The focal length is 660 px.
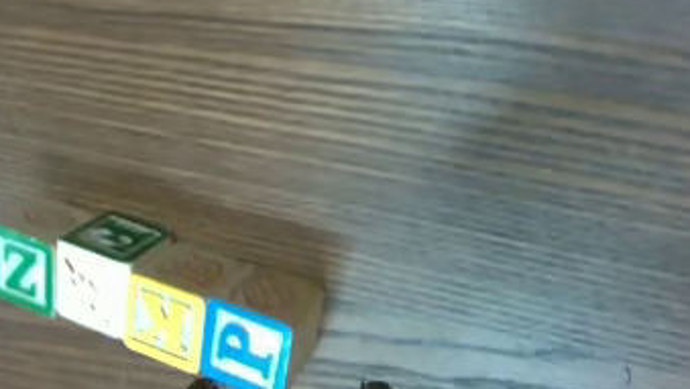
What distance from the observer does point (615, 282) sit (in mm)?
199

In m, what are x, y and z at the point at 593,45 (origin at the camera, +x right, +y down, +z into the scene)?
(0.065, -0.040, 0.180)

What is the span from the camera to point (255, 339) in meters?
0.206

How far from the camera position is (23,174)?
0.255 m

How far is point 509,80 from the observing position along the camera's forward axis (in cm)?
18.9

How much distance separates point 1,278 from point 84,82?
0.079m

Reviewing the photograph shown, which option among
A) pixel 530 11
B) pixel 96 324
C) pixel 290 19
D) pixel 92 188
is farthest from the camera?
pixel 92 188

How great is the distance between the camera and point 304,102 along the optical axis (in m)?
0.209

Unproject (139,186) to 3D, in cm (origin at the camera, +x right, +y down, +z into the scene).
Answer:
(-7.7, -0.3, 23.9)

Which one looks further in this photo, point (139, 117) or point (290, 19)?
point (139, 117)

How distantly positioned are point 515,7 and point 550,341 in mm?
101

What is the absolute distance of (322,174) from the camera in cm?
21.6

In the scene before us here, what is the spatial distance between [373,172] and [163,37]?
84mm

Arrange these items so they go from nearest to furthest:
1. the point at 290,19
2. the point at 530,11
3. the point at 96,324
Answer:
the point at 530,11
the point at 290,19
the point at 96,324

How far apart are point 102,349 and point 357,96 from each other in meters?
0.158

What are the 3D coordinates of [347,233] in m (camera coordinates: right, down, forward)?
(0.000, 0.013, 0.219)

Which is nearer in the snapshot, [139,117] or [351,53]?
[351,53]

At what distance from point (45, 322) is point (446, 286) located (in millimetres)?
176

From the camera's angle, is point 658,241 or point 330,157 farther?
point 330,157

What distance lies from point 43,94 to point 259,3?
0.320 feet

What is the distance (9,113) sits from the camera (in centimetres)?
24.8

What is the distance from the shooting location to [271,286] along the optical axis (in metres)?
0.222

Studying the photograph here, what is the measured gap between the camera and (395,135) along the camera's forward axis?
0.670 ft
